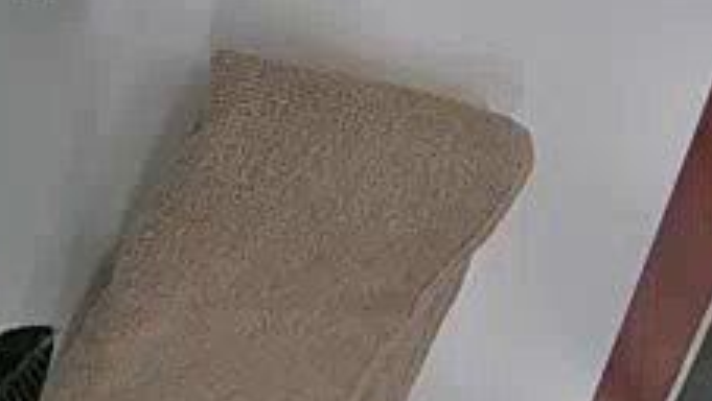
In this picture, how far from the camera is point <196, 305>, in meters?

Estimated at 0.279 meters.

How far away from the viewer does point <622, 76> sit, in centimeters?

38.4 centimeters or so.

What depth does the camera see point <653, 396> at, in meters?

3.190 meters, roughly.

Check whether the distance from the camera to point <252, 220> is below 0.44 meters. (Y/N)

Y

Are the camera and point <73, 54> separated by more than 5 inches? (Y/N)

Y

